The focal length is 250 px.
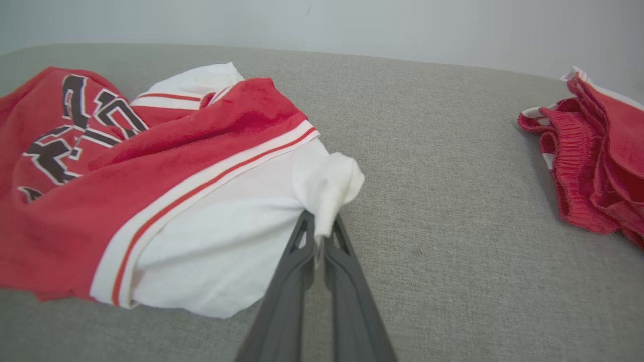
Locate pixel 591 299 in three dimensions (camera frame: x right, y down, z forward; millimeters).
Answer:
(183, 80, 158)

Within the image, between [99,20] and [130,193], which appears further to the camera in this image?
[99,20]

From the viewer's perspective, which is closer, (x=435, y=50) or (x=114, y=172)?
(x=114, y=172)

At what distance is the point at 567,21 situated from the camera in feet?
1.404

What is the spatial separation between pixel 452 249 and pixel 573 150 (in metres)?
0.127

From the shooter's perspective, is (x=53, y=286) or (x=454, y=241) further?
(x=454, y=241)

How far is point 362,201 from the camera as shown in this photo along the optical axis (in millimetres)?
193

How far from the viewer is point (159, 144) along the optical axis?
0.473 ft

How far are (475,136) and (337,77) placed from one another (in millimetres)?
166

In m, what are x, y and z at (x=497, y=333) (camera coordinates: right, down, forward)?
(0.108, 0.093, 0.148)

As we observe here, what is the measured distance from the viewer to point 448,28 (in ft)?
1.564

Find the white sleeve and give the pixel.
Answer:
(326, 185)

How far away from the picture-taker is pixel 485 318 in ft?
0.499

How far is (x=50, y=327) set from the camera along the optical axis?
0.519 ft

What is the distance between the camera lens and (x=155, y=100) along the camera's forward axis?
19.3cm

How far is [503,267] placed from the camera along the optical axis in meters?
0.169

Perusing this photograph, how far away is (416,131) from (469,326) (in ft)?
0.536

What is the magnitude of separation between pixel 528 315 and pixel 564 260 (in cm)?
5.5
